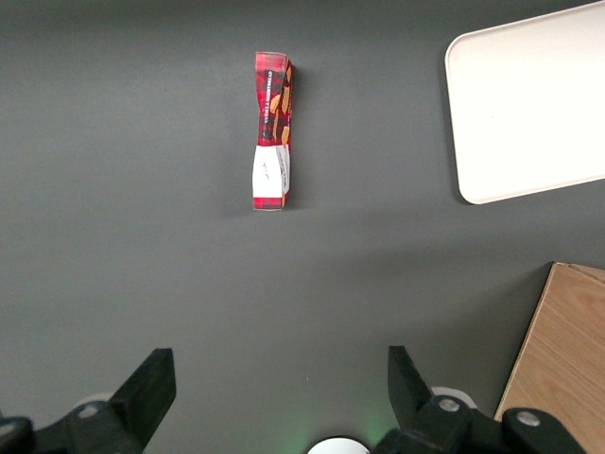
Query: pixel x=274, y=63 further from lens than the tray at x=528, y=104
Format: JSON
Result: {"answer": false}
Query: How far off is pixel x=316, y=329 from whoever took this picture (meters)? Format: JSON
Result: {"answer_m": 0.670}
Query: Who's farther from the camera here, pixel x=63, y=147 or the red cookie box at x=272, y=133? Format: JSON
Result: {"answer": "pixel x=63, y=147"}
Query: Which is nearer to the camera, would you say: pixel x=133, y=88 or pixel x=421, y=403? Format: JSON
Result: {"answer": "pixel x=421, y=403"}
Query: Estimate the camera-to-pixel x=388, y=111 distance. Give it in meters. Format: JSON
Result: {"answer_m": 0.582}
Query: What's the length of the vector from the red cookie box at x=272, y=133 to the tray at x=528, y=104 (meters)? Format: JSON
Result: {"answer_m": 0.407}
